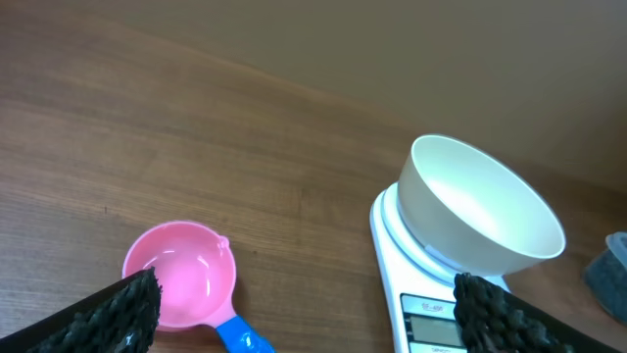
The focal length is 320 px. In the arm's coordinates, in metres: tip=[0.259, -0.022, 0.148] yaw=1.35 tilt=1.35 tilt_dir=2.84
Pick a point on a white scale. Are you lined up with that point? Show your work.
White scale: at (416, 275)
Where the gripper would land if it went straight down: below the image
Gap right in the image ≈ 0.157 m
Gap up in the image ≈ 0.126 m
Image right, in the arm's axes = (cos(yaw), sin(yaw)) = (cos(1.35), sin(1.35)) = (0.219, 0.976)
Image up, in the arm's axes = (-sin(yaw), cos(yaw)) = (-0.976, 0.219)
Move = gap right · image right + gap up · image up = 0.157 · (0.219, 0.976) + 0.126 · (-0.976, 0.219) = (-0.089, 0.181) m
Target = tip + move = (0.259, -0.022) + (-0.089, 0.181) = (0.170, 0.159) m
Distance to move = √((-0.089)² + 0.181²) = 0.202 m
Lined up (within 0.02 m)? 0.202 ≥ 0.02, so no
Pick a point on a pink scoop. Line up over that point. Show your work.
Pink scoop: at (179, 246)
Where the gripper would land if it went straight down: below the image
Gap right in the image ≈ -0.058 m
Gap up in the image ≈ 0.100 m
Image right, in the arm's axes = (cos(yaw), sin(yaw)) = (cos(1.35), sin(1.35)) = (0.219, 0.976)
Image up, in the arm's axes = (-sin(yaw), cos(yaw)) = (-0.976, 0.219)
Move = gap right · image right + gap up · image up = -0.058 · (0.219, 0.976) + 0.100 · (-0.976, 0.219) = (-0.110, -0.035) m
Target = tip + move = (0.259, -0.022) + (-0.110, -0.035) = (0.149, -0.057) m
Distance to move = √((-0.110)² + (-0.035)²) = 0.115 m
Already lined up (within 0.02 m)? 0.115 ≥ 0.02, so no
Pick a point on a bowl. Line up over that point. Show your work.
Bowl: at (500, 210)
Where the gripper would land if it went straight down: below the image
Gap right in the image ≈ 0.267 m
Gap up in the image ≈ 0.208 m
Image right, in the arm's axes = (cos(yaw), sin(yaw)) = (cos(1.35), sin(1.35)) = (0.219, 0.976)
Image up, in the arm's axes = (-sin(yaw), cos(yaw)) = (-0.976, 0.219)
Move = gap right · image right + gap up · image up = 0.267 · (0.219, 0.976) + 0.208 · (-0.976, 0.219) = (-0.145, 0.306) m
Target = tip + move = (0.259, -0.022) + (-0.145, 0.306) = (0.114, 0.284) m
Distance to move = √((-0.145)² + 0.306²) = 0.339 m
Already lined up (within 0.02 m)? 0.339 ≥ 0.02, so no
